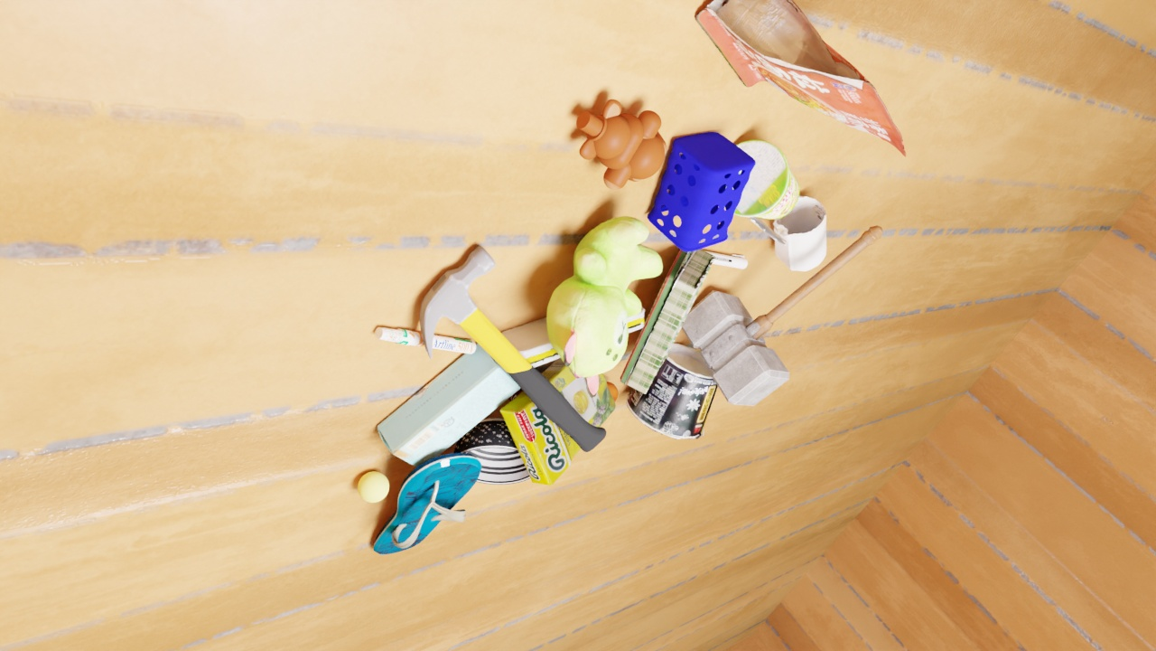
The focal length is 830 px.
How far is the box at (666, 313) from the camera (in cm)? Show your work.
Endpoints: (700, 250), (634, 390)
True size ≈ 21.9 cm
Apparent size = √((700 − 634)² + (390 − 250)²) = 155 px
Distance from the camera = focal length × true size ÷ apparent size = 830 × 21.9 ÷ 155 = 117.3 cm
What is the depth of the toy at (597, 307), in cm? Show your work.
Endpoints: (641, 221), (570, 370)
True size ≈ 19.9 cm
Apparent size = √((641 − 570)² + (370 − 221)²) = 165 px
Distance from the camera = focal length × true size ÷ apparent size = 830 × 19.9 ÷ 165 = 100.1 cm
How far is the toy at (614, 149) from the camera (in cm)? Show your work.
Endpoints: (579, 148), (666, 148)
True size ≈ 9.4 cm
Apparent size = 666 − 579 = 87 px
Distance from the camera = focal length × true size ÷ apparent size = 830 × 9.4 ÷ 87 = 89.7 cm
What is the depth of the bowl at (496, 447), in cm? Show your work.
Endpoints: (485, 419), (515, 483)
True size ≈ 9.8 cm
Apparent size = √((515 − 485)² + (483 − 419)²) = 71 px
Distance from the camera = focal length × true size ÷ apparent size = 830 × 9.8 ÷ 71 = 114.6 cm
